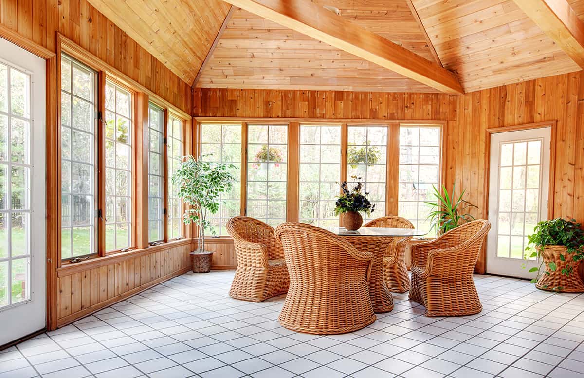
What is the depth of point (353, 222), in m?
4.074
